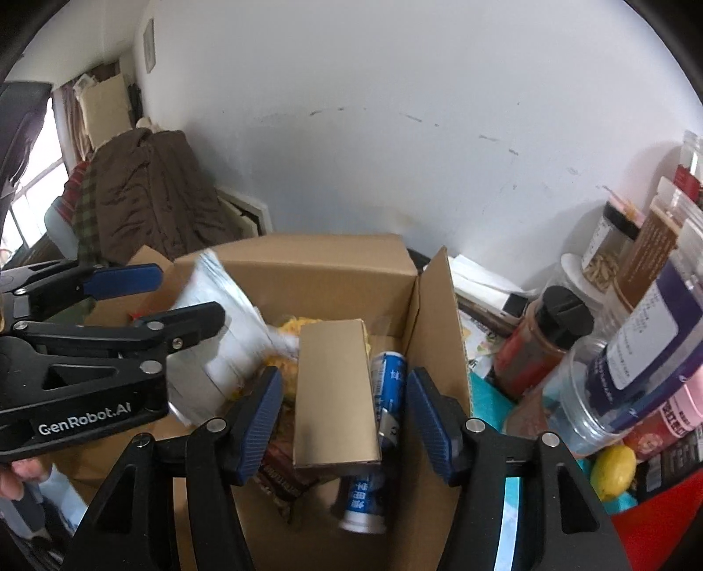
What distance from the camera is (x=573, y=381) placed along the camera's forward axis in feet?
0.401

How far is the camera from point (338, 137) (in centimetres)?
42.9

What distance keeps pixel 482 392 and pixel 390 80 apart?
0.419 metres

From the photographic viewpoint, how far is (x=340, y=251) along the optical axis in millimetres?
287

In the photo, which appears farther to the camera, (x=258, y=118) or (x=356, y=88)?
(x=258, y=118)

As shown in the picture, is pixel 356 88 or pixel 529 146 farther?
pixel 356 88

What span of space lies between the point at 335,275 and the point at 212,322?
13.8 cm

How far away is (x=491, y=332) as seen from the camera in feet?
0.937

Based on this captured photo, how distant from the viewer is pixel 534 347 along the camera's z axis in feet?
0.592

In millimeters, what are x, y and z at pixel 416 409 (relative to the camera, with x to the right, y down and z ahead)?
(28, 44, 101)

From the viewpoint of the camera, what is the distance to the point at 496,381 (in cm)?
23.5

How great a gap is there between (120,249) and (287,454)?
2.064 feet

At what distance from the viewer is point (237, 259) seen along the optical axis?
0.256 meters

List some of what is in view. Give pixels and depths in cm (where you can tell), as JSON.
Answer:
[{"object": "brown coat", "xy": [145, 198], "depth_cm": 50.1}, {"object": "blue tube", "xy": [386, 395]}, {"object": "gold carton", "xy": [335, 395]}, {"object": "lemon", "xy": [613, 471]}, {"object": "white bread-print bag", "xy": [239, 342], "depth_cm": 16.3}, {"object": "open cardboard box", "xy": [330, 264], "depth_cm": 24.6}]

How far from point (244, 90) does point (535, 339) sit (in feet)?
2.581

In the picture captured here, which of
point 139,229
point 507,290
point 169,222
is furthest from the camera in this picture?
point 169,222

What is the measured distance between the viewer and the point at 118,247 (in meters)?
0.470

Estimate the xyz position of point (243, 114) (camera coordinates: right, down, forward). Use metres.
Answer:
(-0.284, -0.508, 0.579)
